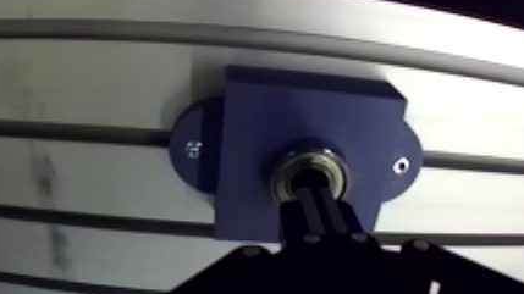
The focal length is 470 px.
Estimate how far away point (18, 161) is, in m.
0.22
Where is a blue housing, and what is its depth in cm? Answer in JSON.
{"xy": [265, 116], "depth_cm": 18.6}
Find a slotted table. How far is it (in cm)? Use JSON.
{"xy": [21, 73], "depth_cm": 20.1}
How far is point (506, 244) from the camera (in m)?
0.25
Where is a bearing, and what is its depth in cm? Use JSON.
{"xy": [308, 155], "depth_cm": 18.6}
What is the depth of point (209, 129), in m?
0.20
